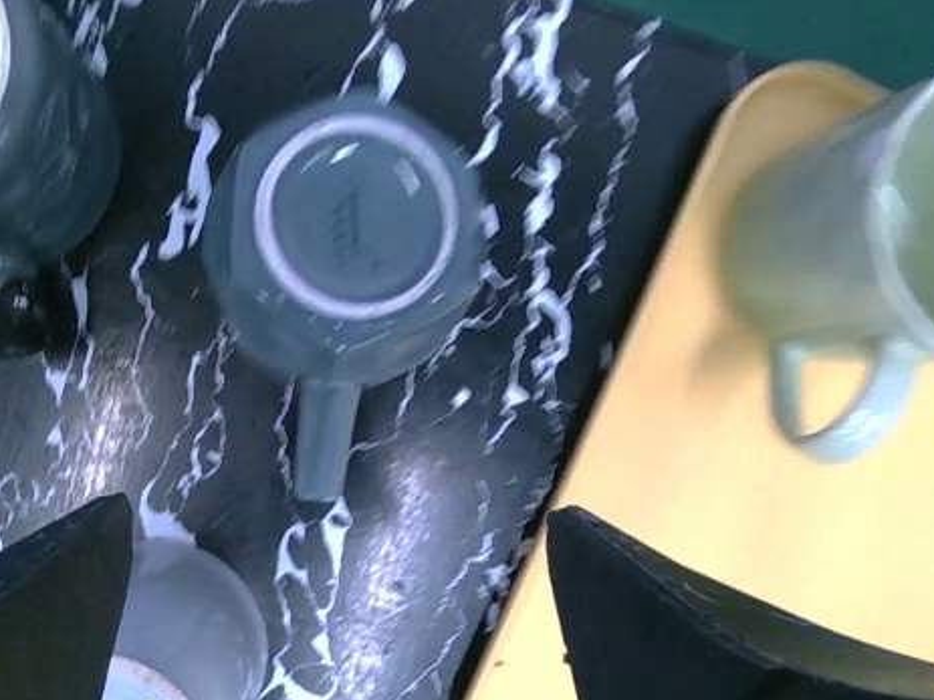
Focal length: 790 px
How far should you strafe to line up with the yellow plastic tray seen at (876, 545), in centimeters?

My estimate is 21.2 cm right.

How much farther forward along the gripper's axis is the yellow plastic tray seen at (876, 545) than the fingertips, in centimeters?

8.4 cm forward.

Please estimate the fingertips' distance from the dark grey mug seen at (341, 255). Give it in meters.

approx 0.067 m

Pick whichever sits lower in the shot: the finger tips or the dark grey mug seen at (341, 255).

In the shot, the finger tips appear lower than the dark grey mug seen at (341, 255).

